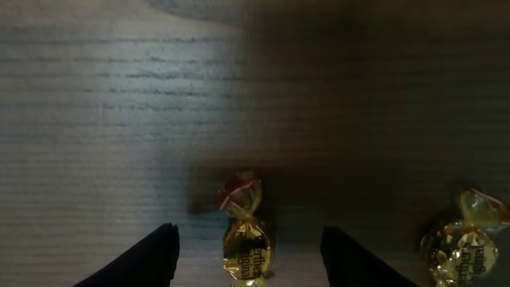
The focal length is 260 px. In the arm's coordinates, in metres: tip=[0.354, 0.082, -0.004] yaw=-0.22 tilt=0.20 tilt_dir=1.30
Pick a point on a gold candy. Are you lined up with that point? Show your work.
Gold candy: pixel (242, 238)
Spot straight below the gripper: (254, 226)
Error right in the image ~ -0.004 m
Error up in the image ~ -0.004 m
Image right, in the arm's axes = (cos(yaw), sin(yaw)) = (cos(-0.22), sin(-0.22)) = (0.976, -0.218)
Image up, in the arm's axes = (-sin(yaw), cos(yaw)) = (0.218, 0.976)
Move = error right * image right + error up * image up = -0.004 * (0.976, -0.218) + (-0.004) * (0.218, 0.976) = (-0.005, -0.003) m
New position = tip + move = (0.354, 0.082) + (-0.005, -0.003) = (0.349, 0.079) m
Length of the move = sqrt((-0.005)**2 + (-0.003)**2) = 0.006 m
Lined up (within 0.02 m)? 0.006 < 0.02, so yes
